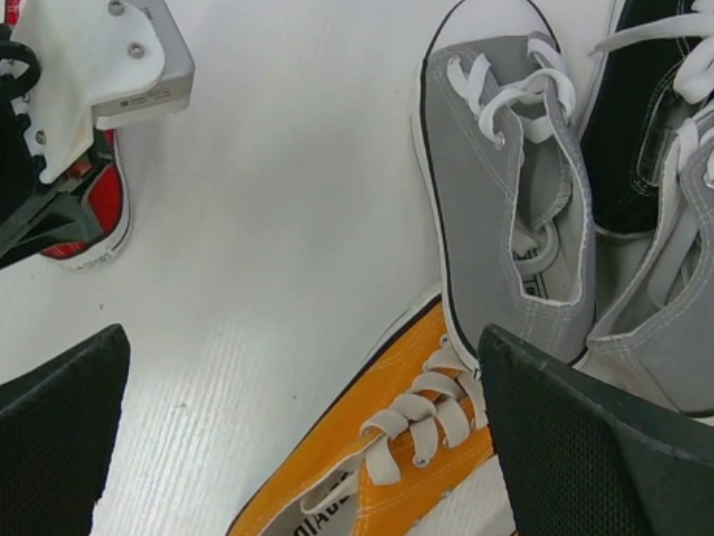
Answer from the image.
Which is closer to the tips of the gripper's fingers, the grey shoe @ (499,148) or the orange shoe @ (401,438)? the orange shoe
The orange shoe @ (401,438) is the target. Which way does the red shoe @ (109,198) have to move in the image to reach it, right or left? right
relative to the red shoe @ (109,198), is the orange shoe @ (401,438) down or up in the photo down
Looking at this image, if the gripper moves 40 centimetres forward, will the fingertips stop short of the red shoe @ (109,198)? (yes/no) no
